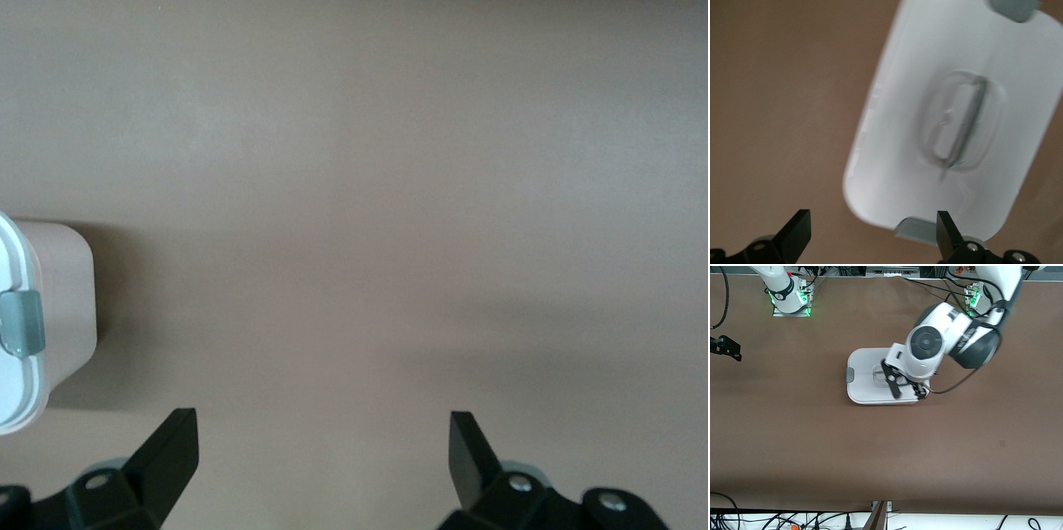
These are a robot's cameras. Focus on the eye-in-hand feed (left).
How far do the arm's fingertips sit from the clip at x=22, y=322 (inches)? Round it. About 16 inches
